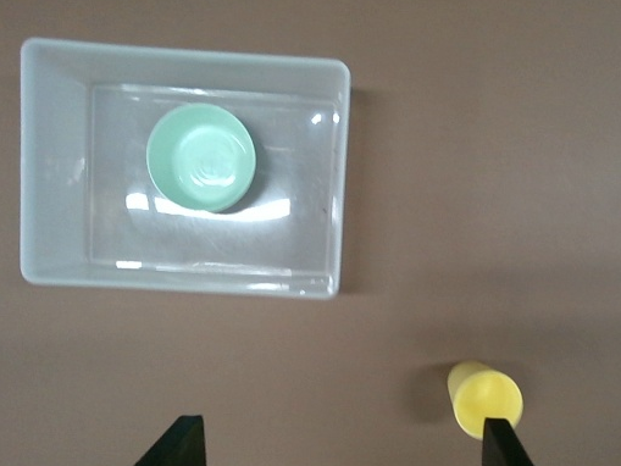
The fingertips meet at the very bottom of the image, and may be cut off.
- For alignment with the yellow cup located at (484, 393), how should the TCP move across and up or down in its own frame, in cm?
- 13.4 centimeters to the right; 10.9 centimeters down
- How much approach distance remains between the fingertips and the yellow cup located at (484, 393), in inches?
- Around 13.9 inches
